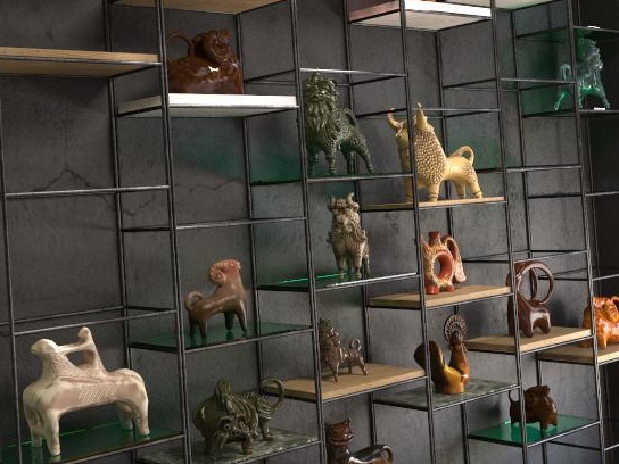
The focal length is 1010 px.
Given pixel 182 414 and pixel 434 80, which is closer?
pixel 182 414

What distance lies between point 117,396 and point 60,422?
0.24m

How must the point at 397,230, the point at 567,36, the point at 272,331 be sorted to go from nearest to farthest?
the point at 272,331, the point at 397,230, the point at 567,36

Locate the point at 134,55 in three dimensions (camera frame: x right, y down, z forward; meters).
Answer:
(-0.47, -0.47, 2.65)

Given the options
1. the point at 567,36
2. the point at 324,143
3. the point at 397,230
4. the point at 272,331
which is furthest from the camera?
the point at 567,36

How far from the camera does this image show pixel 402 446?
12.2 ft

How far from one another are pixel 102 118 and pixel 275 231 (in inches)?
29.1

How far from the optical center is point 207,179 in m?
3.14

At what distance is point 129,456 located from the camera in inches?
115

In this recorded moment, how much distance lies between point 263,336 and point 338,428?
490mm

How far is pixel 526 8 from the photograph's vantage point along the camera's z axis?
419 cm

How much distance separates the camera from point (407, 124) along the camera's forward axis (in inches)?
133

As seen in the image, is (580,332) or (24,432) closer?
(24,432)

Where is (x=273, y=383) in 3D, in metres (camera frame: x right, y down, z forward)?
(-0.12, 0.49, 3.30)

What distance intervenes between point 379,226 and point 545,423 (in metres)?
1.03

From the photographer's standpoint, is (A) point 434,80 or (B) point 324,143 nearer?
(B) point 324,143

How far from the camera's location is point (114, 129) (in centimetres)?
289

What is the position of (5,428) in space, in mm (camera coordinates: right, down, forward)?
(-810, 523, 2661)

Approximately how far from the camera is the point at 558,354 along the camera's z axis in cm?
424

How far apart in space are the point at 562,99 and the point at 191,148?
6.70ft

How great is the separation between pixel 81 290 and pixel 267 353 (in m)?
0.73

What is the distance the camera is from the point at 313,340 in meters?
3.06

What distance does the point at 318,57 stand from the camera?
3474mm
